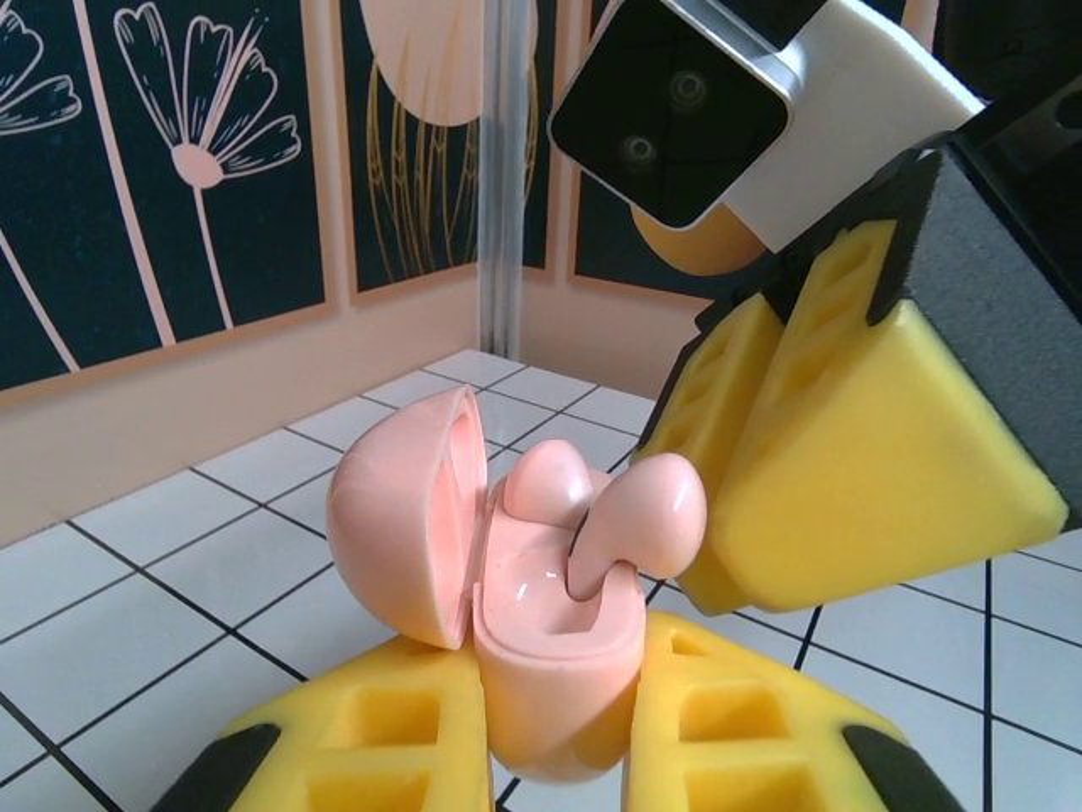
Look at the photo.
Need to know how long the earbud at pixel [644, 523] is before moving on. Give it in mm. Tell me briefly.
Around 18 millimetres, longest side.
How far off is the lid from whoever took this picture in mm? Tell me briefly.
The camera is 76 millimetres from the lid.
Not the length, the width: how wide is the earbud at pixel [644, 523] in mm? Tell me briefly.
Somewhere near 12 millimetres.
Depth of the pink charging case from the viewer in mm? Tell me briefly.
It's about 74 millimetres away.
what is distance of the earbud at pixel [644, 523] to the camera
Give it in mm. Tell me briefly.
80 millimetres.
